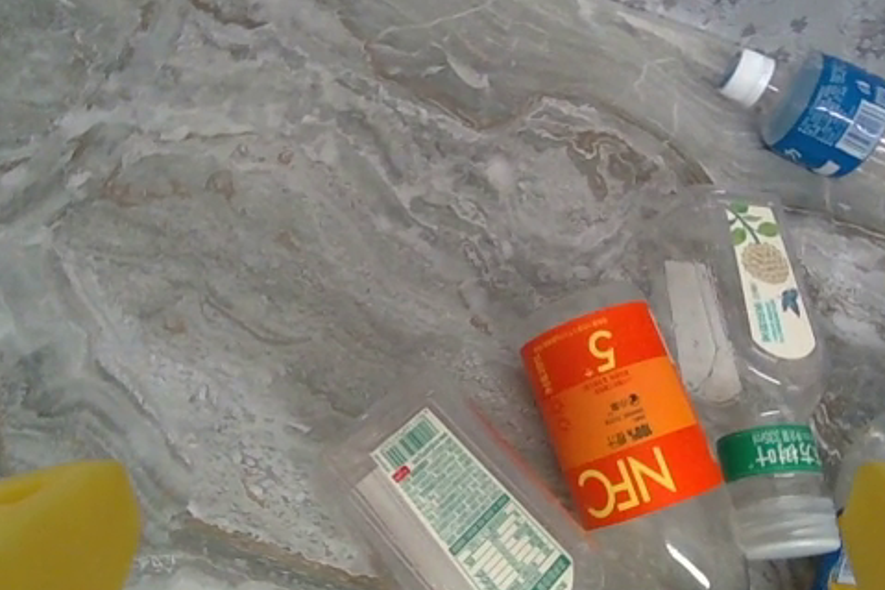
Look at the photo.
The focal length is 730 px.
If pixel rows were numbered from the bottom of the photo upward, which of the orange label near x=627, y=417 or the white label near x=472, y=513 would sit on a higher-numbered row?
The orange label.

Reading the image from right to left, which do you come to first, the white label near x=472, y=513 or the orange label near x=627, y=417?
The orange label.

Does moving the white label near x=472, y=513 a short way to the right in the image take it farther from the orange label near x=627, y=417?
No.

